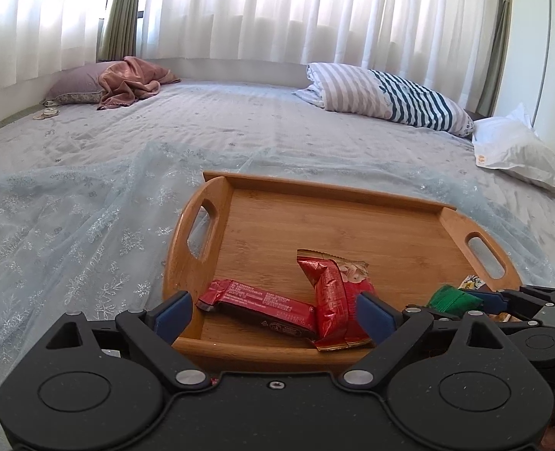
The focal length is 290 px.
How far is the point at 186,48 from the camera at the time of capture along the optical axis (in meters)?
1.327

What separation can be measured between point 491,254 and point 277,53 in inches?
58.61

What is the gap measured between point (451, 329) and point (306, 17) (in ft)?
5.443

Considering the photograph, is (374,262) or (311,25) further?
(311,25)

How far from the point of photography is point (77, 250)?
0.712 ft

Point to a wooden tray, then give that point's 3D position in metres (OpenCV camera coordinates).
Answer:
(354, 222), at (0.092, -0.004, 0.333)

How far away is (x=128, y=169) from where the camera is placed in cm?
34.7

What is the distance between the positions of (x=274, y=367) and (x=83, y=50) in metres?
1.456

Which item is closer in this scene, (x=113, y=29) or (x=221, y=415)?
(x=221, y=415)

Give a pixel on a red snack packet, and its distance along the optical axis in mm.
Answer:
[332, 290], 195 mm

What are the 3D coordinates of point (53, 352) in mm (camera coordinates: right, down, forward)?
(-63, 36, 56)

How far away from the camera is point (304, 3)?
1203 mm

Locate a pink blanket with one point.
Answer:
(131, 79)

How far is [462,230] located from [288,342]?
0.293 meters

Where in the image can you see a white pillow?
(523, 152)

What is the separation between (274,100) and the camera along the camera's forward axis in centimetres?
104.8

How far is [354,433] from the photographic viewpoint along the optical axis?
0.042 meters

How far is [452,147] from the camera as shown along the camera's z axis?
94.1 centimetres

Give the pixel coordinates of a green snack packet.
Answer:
(451,297)

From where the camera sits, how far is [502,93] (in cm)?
122.3

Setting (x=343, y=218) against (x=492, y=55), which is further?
(x=492, y=55)

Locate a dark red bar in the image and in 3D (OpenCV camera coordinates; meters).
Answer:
(262, 309), at (-0.010, 0.058, 0.192)

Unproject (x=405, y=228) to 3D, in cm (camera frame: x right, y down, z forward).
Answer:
(16.3, 0.4, 33.9)
